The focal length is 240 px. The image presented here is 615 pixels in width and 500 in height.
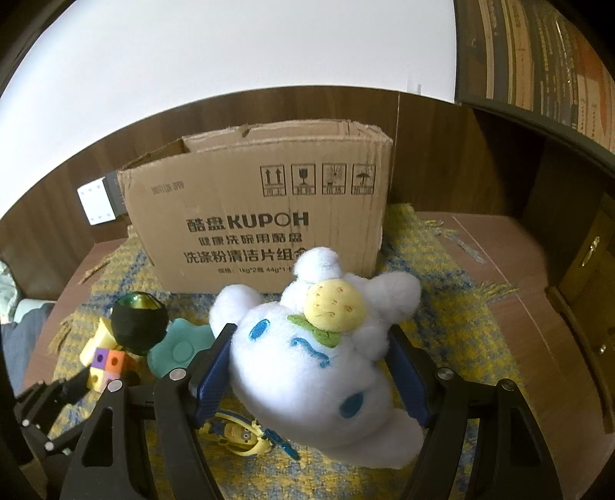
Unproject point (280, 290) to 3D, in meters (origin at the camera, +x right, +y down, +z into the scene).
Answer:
(-0.031, 0.026, 0.233)

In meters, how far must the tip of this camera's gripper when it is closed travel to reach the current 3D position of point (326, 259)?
0.04

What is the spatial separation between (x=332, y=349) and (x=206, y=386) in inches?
1.88

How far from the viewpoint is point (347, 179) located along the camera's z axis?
0.16m

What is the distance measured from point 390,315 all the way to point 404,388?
0.03 m

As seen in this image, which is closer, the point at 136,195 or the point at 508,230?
the point at 136,195

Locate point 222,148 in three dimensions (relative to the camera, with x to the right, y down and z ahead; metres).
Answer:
(-0.061, -0.080, 0.141)

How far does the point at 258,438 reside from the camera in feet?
0.40

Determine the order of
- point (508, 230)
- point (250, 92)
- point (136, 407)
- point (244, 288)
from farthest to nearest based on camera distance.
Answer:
point (508, 230)
point (250, 92)
point (244, 288)
point (136, 407)

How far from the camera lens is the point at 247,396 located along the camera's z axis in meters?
0.08

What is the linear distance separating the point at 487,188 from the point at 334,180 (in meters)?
0.41

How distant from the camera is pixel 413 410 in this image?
0.07m

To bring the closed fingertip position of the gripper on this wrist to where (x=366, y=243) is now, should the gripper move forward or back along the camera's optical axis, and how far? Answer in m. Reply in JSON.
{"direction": "forward", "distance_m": 0.067}

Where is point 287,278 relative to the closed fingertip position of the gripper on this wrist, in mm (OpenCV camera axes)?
(-23, -23, 93)

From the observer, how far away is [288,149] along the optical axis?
14.4cm

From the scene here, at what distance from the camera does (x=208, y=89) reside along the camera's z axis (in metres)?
0.27

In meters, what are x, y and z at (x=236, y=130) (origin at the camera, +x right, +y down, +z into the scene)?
(-0.094, -0.169, 0.255)

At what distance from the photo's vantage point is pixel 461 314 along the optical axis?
20.7 centimetres

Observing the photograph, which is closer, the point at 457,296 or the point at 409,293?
the point at 409,293

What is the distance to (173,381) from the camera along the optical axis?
2.57 inches

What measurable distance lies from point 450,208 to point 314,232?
34.4 cm

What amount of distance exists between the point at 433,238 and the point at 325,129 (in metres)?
0.21

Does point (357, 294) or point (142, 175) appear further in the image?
point (142, 175)

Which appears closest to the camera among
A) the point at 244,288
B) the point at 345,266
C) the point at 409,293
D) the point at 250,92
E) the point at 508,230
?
the point at 409,293

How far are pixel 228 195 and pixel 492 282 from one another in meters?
0.33

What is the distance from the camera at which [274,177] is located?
157 millimetres

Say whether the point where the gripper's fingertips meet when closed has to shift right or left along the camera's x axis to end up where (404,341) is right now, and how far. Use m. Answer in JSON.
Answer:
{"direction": "right", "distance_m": 0.038}
